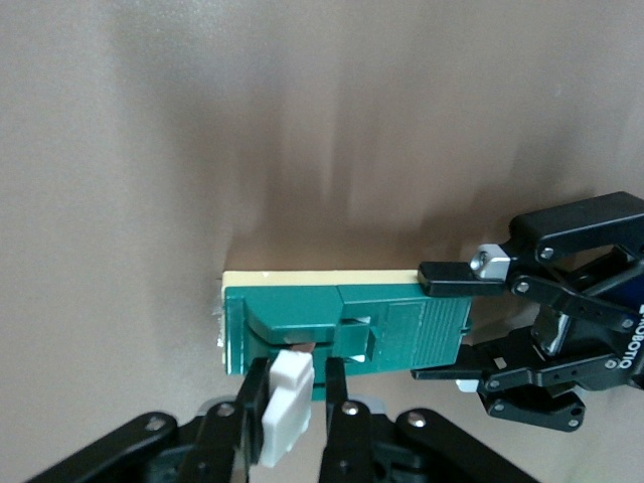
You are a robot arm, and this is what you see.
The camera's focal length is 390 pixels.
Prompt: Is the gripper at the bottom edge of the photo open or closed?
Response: Partly open

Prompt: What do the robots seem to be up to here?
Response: Two grippers handling an object together

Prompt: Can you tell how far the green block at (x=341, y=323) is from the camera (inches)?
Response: 6.9 in

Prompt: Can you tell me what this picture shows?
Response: Two black robot grippers are at a teal-green plastic object with a cream-colored edge, above a plain beige-grey surface.

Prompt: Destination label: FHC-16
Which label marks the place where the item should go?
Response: FHC-16

